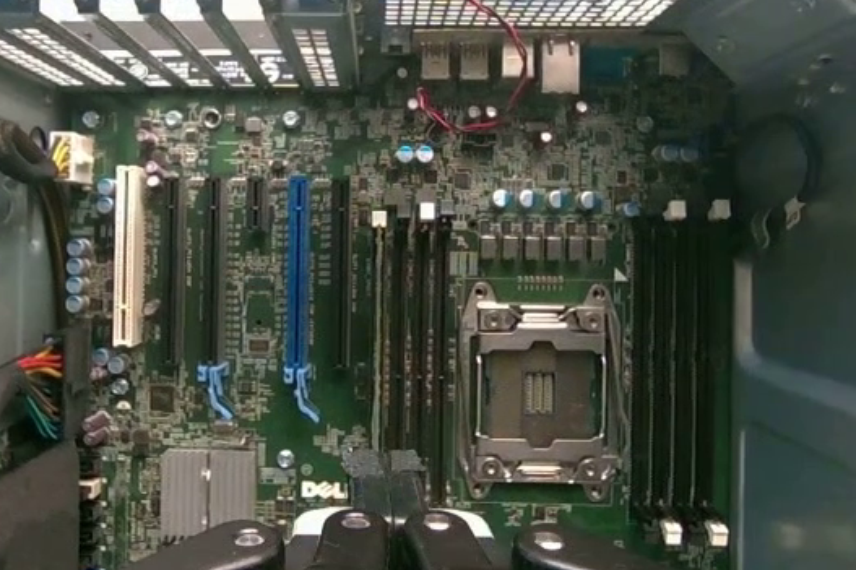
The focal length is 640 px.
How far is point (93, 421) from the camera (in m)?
0.31
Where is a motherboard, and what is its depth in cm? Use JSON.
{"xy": [317, 280], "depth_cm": 31.7}
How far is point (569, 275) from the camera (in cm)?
31.2
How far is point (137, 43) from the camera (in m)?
0.25
